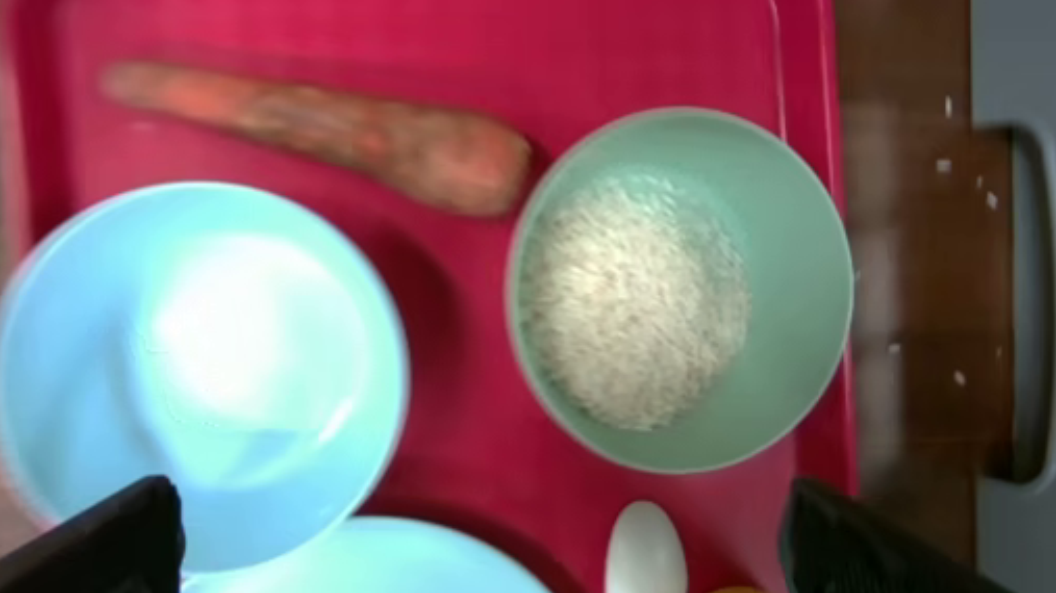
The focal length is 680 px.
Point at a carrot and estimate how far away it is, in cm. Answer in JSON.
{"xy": [319, 125], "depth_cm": 22.4}
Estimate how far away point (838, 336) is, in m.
0.23
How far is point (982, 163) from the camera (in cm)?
29.1
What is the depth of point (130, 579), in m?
0.08
